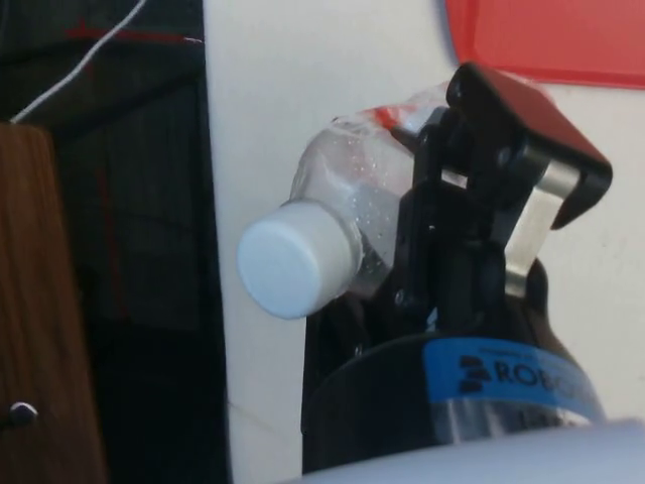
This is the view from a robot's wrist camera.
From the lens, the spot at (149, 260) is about 5.1 ft away.
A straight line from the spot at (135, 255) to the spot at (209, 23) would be 3.6 ft long.
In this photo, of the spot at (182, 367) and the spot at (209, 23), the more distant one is the spot at (182, 367).
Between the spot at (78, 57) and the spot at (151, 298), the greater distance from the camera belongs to the spot at (151, 298).
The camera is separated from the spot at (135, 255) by 5.1 ft.
